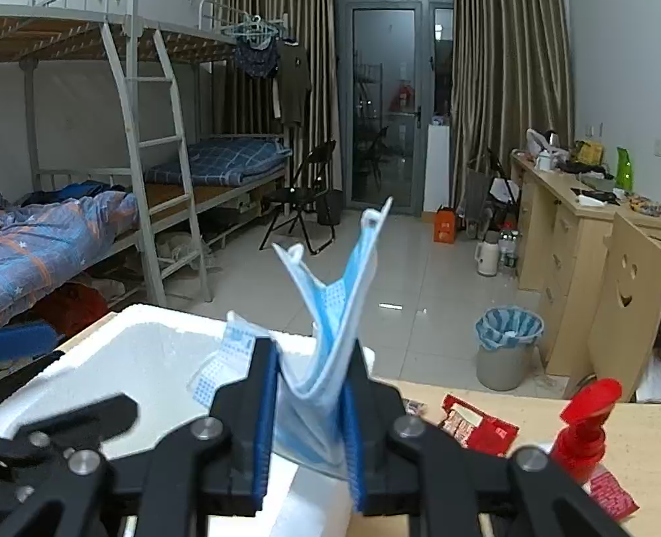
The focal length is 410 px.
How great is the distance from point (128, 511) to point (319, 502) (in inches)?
3.43

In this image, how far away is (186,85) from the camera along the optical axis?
3113 mm

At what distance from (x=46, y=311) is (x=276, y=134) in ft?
8.26

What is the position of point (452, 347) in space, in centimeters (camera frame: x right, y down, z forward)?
(54.2, 35.4, 173.1)

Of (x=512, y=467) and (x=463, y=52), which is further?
(x=463, y=52)

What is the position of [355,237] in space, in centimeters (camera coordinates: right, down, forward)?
(18.4, -23.0, 305.1)

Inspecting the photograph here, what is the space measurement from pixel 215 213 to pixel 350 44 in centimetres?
184.7

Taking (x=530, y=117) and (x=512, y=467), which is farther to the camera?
(x=530, y=117)

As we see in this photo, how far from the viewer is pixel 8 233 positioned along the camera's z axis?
1.05 m

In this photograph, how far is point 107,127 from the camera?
2.40 metres

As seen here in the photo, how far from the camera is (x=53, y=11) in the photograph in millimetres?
1002

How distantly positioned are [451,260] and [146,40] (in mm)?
2259

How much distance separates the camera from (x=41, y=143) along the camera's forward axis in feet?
6.24

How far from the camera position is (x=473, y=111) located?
2894 mm

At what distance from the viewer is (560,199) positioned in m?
1.44

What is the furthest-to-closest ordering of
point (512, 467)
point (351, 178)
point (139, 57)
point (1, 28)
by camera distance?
point (351, 178)
point (139, 57)
point (1, 28)
point (512, 467)

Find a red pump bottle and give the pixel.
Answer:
(587, 424)

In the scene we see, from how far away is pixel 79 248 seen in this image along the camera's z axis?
47.81 inches
